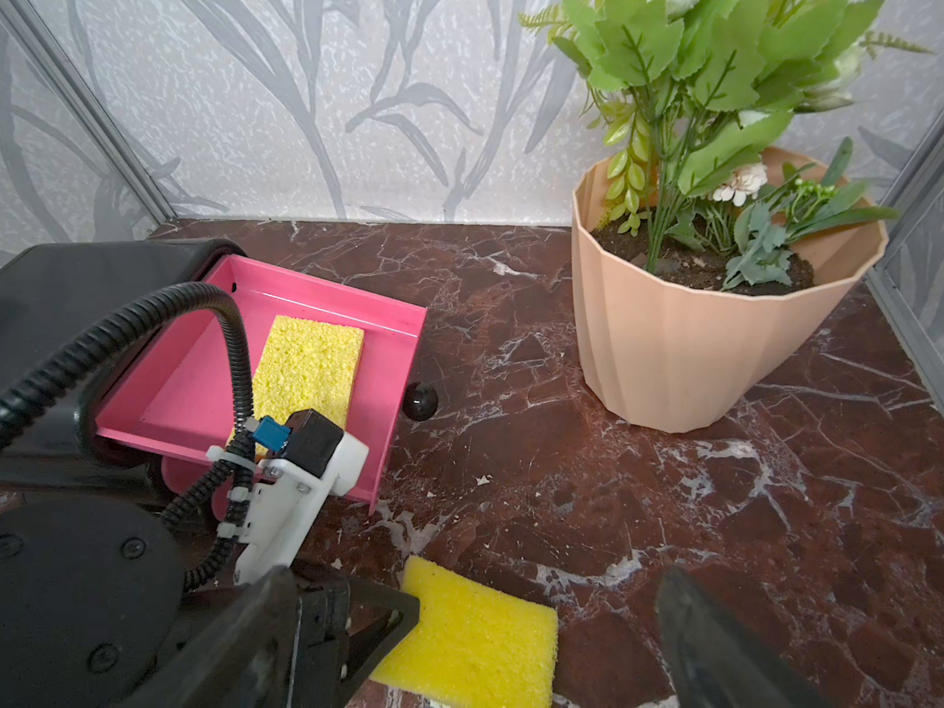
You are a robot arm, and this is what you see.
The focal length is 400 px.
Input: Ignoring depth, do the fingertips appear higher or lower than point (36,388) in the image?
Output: lower
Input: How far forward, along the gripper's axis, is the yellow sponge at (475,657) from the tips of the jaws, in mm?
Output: 88 millimetres
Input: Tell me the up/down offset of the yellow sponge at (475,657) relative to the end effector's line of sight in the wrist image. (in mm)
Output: down 192 millimetres
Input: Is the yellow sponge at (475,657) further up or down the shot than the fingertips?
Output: down
